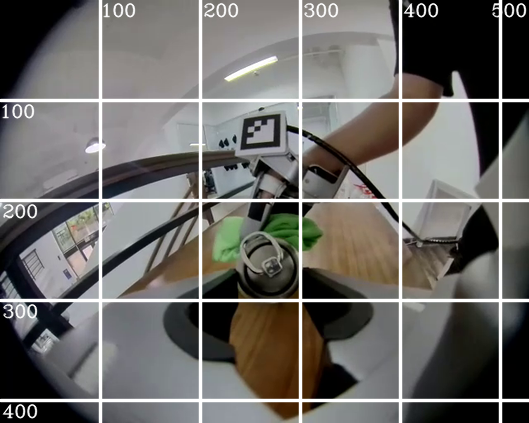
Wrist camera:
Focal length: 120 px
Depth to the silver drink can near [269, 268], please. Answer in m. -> Approx. 0.09 m
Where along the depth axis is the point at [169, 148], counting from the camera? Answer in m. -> Approx. 2.21 m
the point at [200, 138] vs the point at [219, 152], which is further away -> The point at [200, 138]
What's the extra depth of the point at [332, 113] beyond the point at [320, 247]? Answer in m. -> Approx. 2.22 m
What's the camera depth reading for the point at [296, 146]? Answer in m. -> Approx. 2.92 m
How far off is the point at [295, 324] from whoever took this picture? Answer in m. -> Approx. 0.13 m
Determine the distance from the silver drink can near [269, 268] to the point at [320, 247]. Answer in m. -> Approx. 0.22 m
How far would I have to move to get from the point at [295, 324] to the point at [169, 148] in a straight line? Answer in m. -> Approx. 3.44 m
